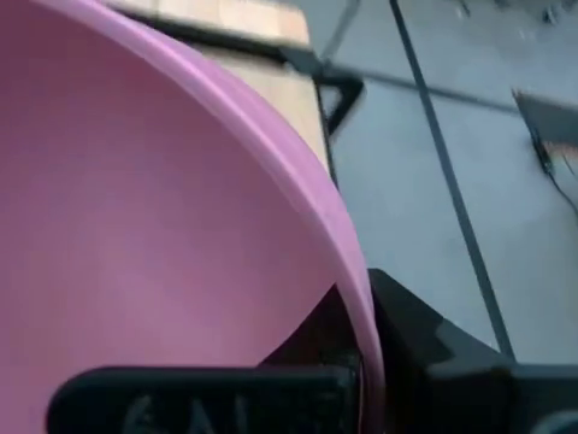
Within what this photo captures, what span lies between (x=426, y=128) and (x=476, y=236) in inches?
24.34

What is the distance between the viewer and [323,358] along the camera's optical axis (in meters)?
0.060

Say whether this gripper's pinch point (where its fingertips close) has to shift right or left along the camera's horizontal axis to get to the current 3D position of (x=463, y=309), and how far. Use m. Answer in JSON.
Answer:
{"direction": "right", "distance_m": 0.687}

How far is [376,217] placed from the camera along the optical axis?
5.262ft

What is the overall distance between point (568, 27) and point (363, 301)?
4183 mm

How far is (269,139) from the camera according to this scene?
0.066m

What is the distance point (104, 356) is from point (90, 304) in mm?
18

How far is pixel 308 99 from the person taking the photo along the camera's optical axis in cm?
49.3

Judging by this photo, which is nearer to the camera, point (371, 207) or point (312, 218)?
point (312, 218)

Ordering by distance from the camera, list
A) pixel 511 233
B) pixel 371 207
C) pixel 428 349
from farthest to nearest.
pixel 511 233 → pixel 371 207 → pixel 428 349

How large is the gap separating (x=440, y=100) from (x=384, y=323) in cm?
228.2

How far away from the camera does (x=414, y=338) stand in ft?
0.214

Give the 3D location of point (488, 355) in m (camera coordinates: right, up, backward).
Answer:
(0.031, -0.022, -0.059)

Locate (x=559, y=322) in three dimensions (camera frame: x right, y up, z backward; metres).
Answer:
(1.212, -0.472, -1.643)

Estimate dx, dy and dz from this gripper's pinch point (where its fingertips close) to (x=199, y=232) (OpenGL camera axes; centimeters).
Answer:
(-4.6, 1.5, -1.4)

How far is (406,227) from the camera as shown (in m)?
1.630

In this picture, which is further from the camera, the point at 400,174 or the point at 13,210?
the point at 400,174

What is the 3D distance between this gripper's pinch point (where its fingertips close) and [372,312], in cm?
2.9

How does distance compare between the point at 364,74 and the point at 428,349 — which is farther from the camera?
the point at 364,74

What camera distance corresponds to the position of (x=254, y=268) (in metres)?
0.117

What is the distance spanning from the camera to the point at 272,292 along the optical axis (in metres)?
0.116

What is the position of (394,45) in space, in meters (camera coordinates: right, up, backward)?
(0.609, 0.989, -2.205)

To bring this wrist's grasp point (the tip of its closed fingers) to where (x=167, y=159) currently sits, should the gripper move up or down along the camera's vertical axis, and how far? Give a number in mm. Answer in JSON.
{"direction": "up", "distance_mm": 36}

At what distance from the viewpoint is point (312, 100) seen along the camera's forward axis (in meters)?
0.495

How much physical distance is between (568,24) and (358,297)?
4.227 metres

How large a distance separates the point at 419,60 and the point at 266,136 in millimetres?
2453

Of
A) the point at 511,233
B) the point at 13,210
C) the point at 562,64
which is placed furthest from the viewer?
the point at 562,64
